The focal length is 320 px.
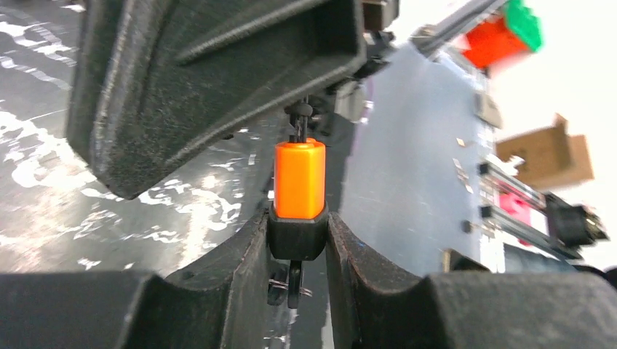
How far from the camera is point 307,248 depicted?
0.381 ft

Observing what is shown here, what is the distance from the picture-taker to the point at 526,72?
2417mm

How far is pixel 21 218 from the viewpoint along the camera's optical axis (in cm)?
27.8

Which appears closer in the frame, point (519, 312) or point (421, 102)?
point (519, 312)

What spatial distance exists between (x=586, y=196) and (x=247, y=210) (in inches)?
87.17

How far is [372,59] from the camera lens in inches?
16.09

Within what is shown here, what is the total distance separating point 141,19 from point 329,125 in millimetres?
447

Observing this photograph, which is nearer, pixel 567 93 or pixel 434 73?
pixel 434 73

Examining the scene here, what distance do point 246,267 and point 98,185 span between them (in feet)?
1.005

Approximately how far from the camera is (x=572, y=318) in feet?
0.101

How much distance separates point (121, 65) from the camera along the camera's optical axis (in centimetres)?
6.9

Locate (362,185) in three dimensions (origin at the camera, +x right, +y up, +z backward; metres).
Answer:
(0.099, -0.013, -0.521)

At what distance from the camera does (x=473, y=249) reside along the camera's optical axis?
0.654 m

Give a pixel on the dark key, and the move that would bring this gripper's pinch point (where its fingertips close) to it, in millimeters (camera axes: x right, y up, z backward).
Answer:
(295,280), offset (-1, -23, 26)

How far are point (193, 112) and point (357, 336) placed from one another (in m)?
0.067

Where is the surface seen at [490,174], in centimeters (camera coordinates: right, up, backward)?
(44.7, 0.7, -74.2)

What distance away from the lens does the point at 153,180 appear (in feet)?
0.273

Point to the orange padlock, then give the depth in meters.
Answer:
[298, 178], 0.110 meters

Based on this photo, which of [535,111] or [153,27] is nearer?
[153,27]

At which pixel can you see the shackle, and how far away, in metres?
[300, 120], 0.105 metres
